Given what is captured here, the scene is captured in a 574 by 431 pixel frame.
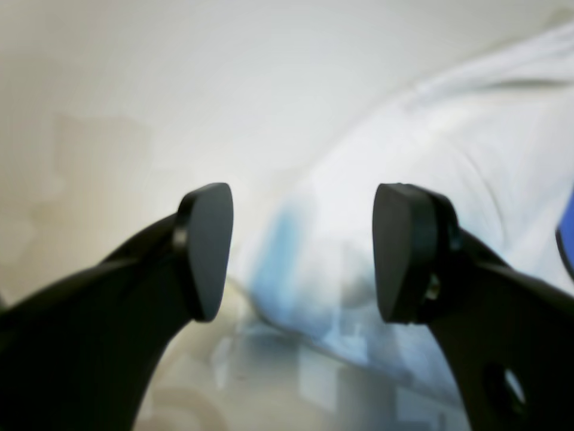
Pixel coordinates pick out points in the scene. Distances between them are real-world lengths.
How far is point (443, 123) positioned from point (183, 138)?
144 millimetres

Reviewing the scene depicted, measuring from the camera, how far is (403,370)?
16.7 centimetres

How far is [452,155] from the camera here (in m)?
0.175

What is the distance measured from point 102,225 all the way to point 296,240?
0.331 ft

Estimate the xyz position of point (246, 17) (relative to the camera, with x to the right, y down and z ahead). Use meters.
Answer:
(-0.022, -0.109, 0.183)

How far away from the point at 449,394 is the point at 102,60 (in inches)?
10.22

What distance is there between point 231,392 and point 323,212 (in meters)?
0.104

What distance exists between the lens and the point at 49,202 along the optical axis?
0.592 feet

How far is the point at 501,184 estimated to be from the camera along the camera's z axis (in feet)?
0.568

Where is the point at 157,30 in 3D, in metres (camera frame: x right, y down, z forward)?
(-0.070, -0.101, 0.185)

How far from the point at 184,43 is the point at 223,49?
0.022 metres

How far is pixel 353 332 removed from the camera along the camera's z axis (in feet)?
0.556

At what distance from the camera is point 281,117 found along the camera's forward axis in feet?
0.585

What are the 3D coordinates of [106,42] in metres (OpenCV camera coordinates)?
(-0.097, -0.094, 0.186)

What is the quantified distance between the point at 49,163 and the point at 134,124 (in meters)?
0.048

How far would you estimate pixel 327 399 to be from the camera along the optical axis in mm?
168

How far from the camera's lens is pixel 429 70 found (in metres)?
0.176

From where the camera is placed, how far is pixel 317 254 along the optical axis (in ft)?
0.568
